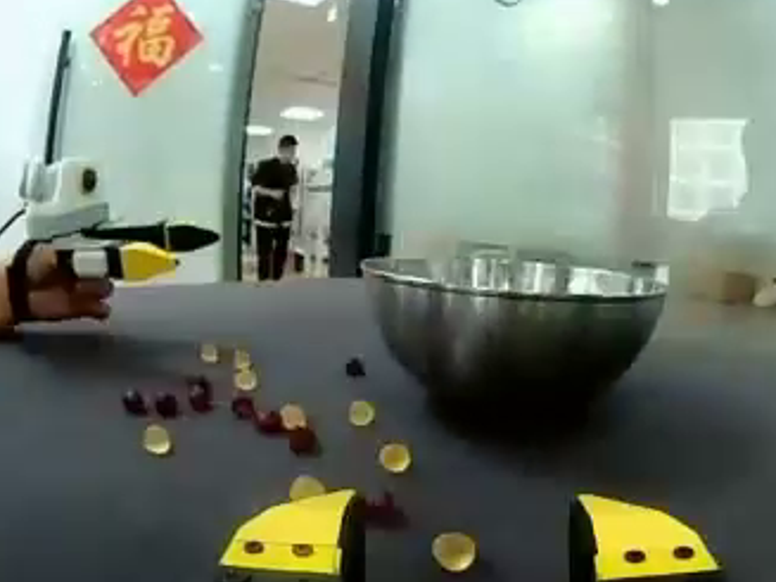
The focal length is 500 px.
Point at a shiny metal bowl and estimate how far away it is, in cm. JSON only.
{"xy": [485, 326], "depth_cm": 25.0}
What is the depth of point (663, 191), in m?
0.621
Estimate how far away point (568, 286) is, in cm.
38.3
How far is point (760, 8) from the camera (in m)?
0.498
